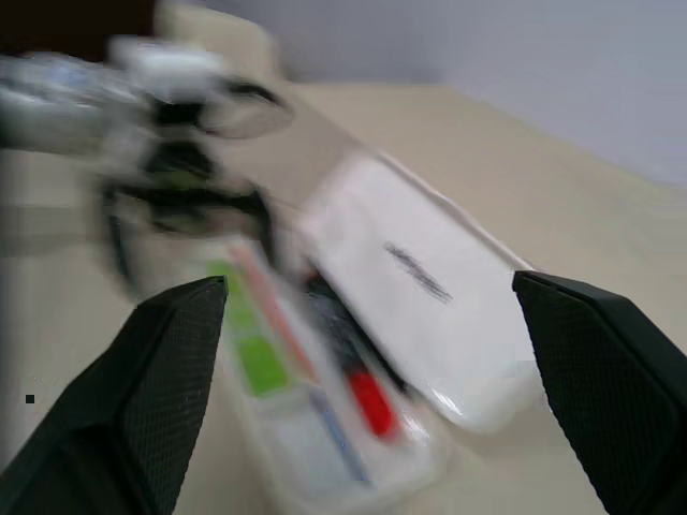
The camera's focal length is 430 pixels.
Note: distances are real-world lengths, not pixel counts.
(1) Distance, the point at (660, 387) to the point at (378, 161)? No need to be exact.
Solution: 275 mm
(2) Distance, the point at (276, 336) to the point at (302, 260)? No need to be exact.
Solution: 82 mm
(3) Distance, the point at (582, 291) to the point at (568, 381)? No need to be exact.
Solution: 17 mm
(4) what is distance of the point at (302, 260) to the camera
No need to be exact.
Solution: 345 mm
